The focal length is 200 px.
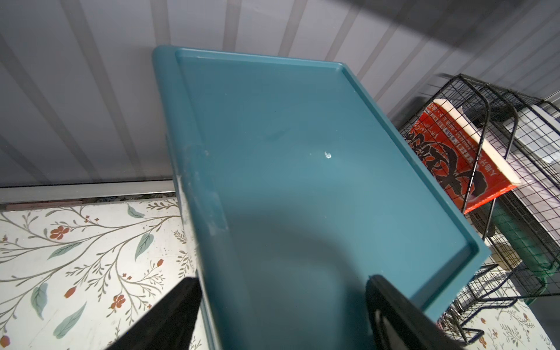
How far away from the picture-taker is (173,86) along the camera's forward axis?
114mm

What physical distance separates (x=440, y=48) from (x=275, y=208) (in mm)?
313

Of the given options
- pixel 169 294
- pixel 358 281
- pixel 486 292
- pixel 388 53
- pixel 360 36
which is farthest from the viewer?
pixel 486 292

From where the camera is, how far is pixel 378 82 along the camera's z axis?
0.280 m

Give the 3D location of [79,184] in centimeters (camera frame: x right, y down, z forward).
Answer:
(-29.6, 1.4, 28.9)

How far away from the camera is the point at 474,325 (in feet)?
1.210

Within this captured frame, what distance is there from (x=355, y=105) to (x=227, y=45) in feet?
0.441

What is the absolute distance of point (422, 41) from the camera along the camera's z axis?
24.1 centimetres

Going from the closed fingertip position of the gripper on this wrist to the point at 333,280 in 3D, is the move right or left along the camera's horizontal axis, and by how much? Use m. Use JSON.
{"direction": "right", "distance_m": 0.026}

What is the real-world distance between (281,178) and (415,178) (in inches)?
4.62

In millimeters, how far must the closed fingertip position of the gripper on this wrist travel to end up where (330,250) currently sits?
30

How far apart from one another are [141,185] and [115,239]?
8.5cm

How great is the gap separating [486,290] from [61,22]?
2.457 feet

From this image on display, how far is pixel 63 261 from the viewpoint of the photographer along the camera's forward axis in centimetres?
22.9

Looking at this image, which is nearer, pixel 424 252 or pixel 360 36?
pixel 424 252

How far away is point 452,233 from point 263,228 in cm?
14.2

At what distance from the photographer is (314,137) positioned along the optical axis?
0.140m

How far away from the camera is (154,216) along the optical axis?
28.4 centimetres

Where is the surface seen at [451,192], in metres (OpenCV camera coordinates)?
(0.253, 0.025, 0.288)

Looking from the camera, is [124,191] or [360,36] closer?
[360,36]

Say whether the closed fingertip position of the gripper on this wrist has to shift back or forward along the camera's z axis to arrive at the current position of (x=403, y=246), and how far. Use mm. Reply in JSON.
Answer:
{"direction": "forward", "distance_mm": 25}

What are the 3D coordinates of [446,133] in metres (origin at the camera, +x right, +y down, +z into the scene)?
(0.246, -0.057, 0.287)

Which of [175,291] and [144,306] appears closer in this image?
[175,291]

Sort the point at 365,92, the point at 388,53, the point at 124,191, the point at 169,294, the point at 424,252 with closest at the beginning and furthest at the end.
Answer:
1. the point at 169,294
2. the point at 424,252
3. the point at 365,92
4. the point at 388,53
5. the point at 124,191

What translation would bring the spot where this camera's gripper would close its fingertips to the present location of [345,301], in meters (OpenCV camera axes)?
(0.031, 0.005, -0.004)

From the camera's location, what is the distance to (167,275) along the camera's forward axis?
0.255 metres

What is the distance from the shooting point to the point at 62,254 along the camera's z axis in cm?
23.2
